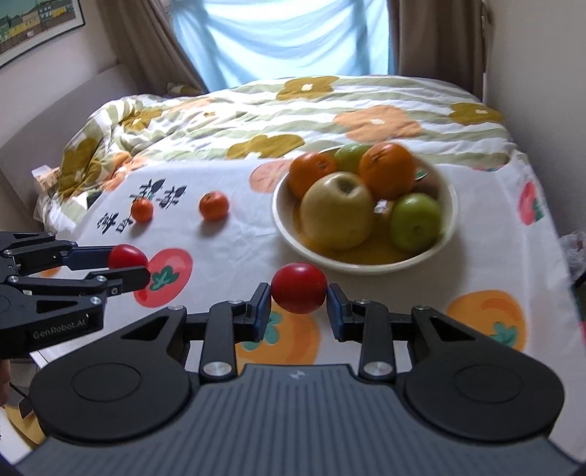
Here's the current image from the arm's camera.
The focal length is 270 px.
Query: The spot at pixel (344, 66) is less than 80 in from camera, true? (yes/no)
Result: Yes.
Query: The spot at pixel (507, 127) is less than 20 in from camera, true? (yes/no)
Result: No.
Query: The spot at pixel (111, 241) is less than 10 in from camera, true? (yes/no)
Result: No.
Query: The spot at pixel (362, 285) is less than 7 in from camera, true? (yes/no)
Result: No.
